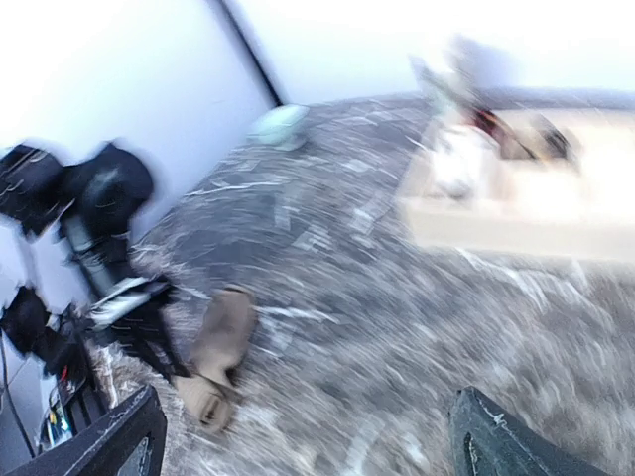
| camera depth of the spot at pixel x=274, y=428 | 244 millimeters |
| the spot at pixel x=399, y=256 depth from viewpoint | 327 millimeters |
| depth to the spot at pixel x=468, y=32 | 459 millimeters |
| closer to viewer the spot at pixel x=176, y=110 vs the spot at pixel x=521, y=149 | The spot at pixel x=521, y=149 |
| farther item, the spot at pixel x=70, y=14 vs the spot at pixel x=476, y=402 | The spot at pixel x=70, y=14 |
